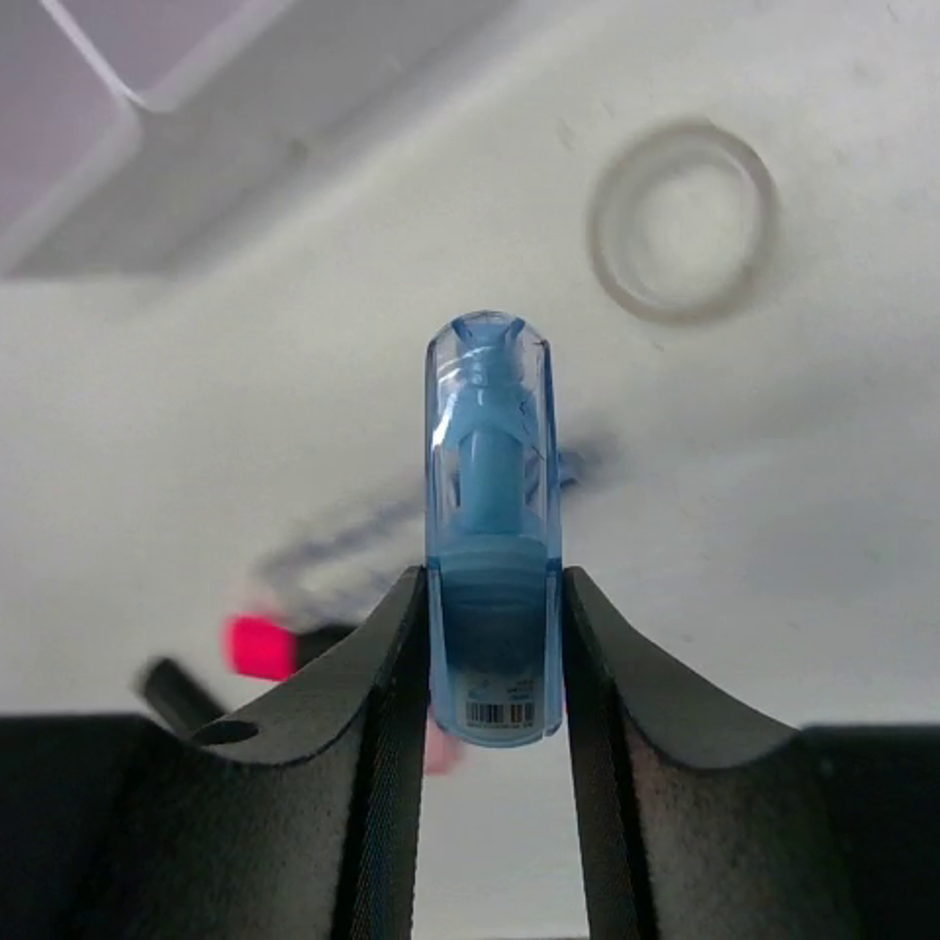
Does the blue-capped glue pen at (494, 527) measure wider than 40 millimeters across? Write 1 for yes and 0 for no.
0

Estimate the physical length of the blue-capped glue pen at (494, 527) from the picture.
~79 millimeters.

